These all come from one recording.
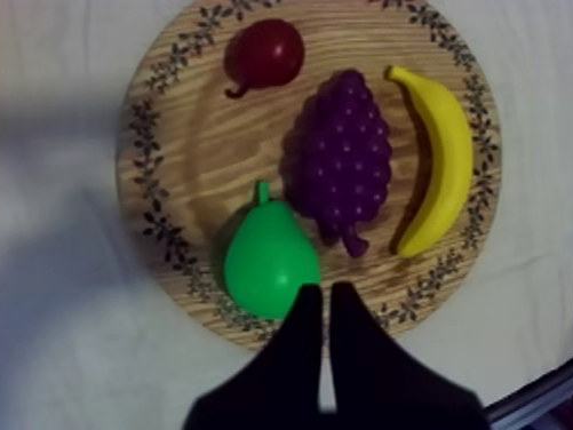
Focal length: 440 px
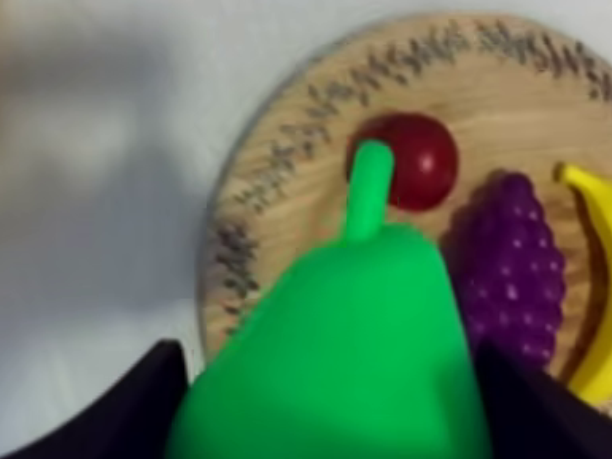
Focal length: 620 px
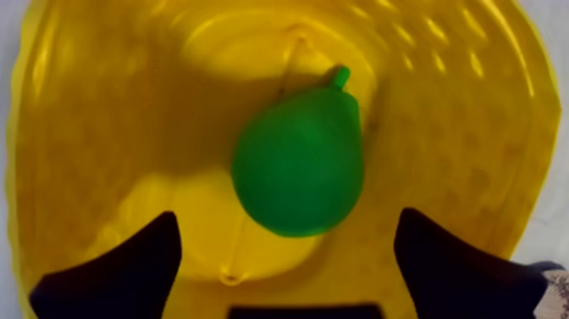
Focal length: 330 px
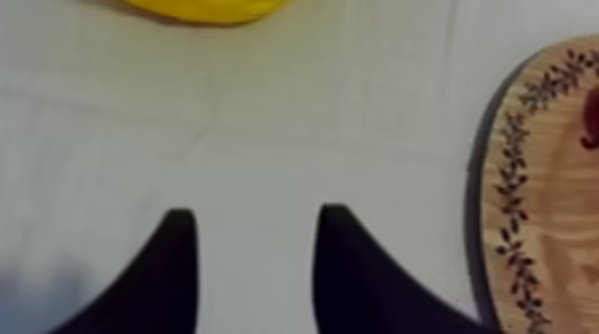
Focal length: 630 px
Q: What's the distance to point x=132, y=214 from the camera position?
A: 13.1 inches
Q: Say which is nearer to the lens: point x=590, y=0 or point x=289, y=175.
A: point x=289, y=175
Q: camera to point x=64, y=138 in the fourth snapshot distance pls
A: 13.3 inches
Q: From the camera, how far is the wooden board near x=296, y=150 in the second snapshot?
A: 12.7 inches
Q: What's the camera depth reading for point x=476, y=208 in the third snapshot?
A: 5.4 inches
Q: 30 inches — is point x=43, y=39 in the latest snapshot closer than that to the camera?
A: yes
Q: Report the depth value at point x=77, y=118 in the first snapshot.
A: 12.1 inches
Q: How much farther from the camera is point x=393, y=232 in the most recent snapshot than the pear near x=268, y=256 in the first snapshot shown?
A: 2.8 inches
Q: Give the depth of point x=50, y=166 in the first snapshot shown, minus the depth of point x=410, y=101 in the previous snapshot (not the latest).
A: 4.9 inches
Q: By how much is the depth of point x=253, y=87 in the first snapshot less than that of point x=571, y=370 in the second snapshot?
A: 2.3 inches
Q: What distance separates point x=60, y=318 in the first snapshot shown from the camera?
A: 12.5 inches
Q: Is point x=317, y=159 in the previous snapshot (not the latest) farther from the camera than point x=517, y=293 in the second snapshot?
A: no
